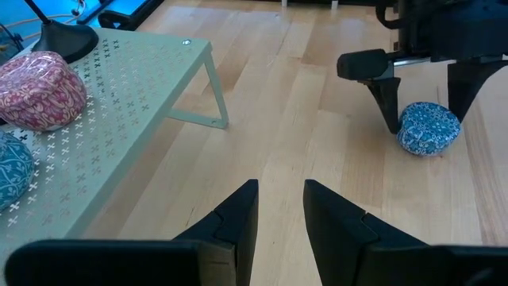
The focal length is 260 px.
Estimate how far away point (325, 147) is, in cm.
34.3
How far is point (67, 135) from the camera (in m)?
0.211
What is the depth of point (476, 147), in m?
0.321
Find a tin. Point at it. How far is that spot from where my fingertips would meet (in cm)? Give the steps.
Where the fingertips would meet: pixel (280, 190), depth ≈ 11.0 cm
Tin: pixel (429, 128), depth ≈ 29.9 cm
Ahead = object depth − fingertip depth = 29.9 − 11.0 = 18.9 cm
Right of the fingertips ≈ 19.3 cm
Down from the fingertips ≈ -3.9 cm
Distance = √(ahead² + right² + down²) = √(18.9² + 19.3² + (-3.9)²) = 27.3 cm
